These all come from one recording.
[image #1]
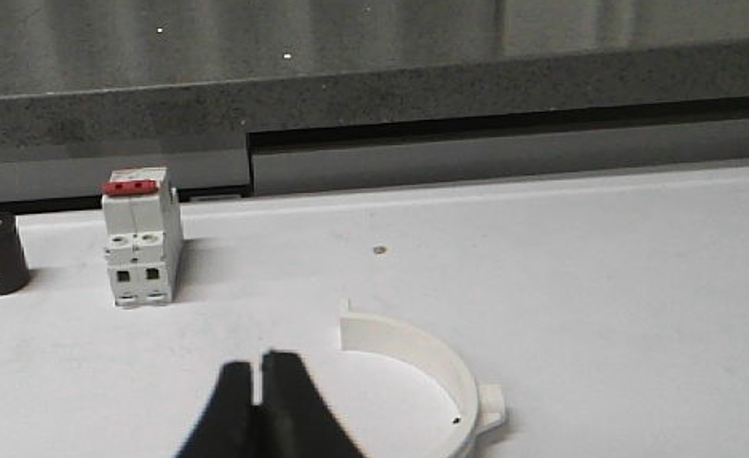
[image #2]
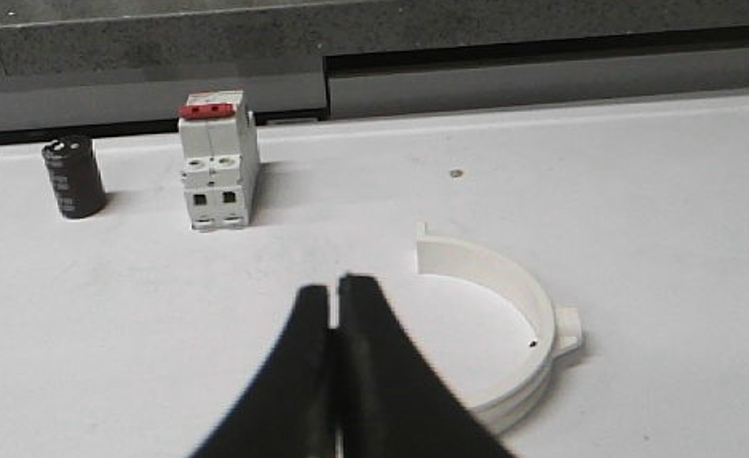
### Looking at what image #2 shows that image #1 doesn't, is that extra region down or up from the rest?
down

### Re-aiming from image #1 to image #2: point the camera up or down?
down

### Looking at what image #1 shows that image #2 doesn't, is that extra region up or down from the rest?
up

